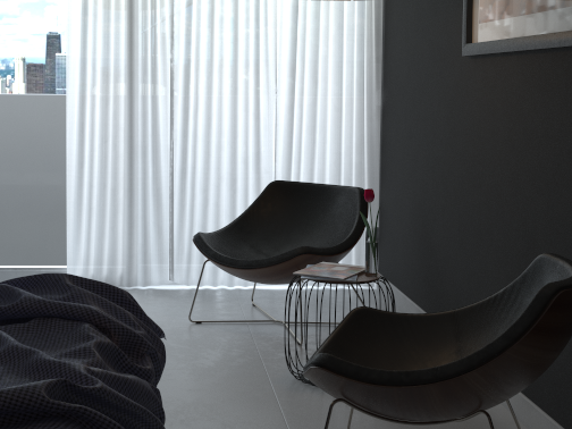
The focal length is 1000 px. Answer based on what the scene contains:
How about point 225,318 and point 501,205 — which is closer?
point 501,205

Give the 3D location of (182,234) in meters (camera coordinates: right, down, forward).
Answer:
(-0.61, 0.12, 5.87)

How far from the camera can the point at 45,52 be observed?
577cm

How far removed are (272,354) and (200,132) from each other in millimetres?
1786

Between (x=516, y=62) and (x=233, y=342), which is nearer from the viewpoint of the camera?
(x=516, y=62)

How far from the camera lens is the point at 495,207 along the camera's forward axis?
4016 mm

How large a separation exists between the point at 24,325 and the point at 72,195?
331 centimetres

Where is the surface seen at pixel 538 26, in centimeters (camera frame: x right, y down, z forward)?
(87, -65, 354)

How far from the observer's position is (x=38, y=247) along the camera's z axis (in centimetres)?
592

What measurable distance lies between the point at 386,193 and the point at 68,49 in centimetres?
201

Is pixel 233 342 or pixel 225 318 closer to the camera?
pixel 233 342

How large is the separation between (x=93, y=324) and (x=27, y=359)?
1.00ft

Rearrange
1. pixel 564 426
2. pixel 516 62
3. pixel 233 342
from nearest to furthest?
1. pixel 564 426
2. pixel 516 62
3. pixel 233 342

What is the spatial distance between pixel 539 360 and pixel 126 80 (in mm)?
3589

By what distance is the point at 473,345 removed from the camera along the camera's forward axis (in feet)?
10.7

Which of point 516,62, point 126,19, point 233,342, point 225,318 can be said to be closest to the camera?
point 516,62

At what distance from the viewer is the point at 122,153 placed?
5.81m

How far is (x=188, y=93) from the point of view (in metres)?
5.76

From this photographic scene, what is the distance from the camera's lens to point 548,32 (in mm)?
3452

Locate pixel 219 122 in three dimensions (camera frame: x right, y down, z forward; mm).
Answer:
(-388, -540, 5821)

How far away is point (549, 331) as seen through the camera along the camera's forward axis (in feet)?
8.88

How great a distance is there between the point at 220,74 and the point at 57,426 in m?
4.01

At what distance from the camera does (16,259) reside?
591 centimetres
